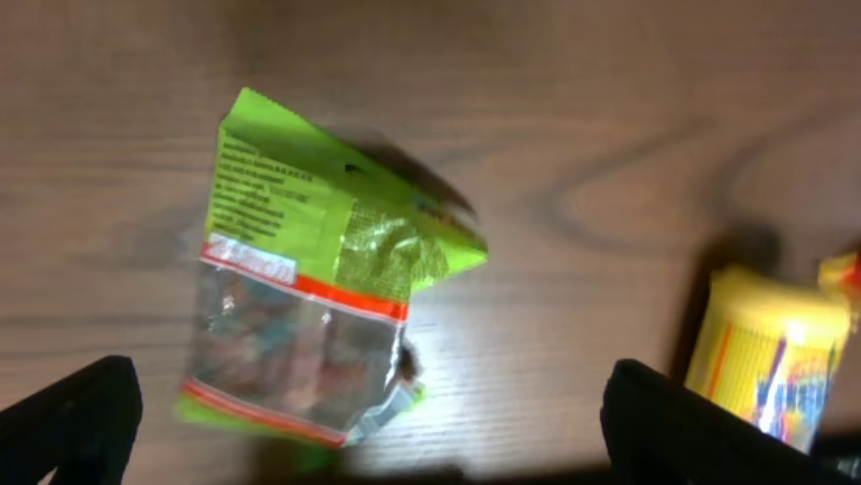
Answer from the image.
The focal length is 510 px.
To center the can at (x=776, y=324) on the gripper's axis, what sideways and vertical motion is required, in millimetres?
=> Right: 195 millimeters and down: 82 millimeters
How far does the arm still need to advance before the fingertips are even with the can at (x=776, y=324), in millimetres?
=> 118 millimeters
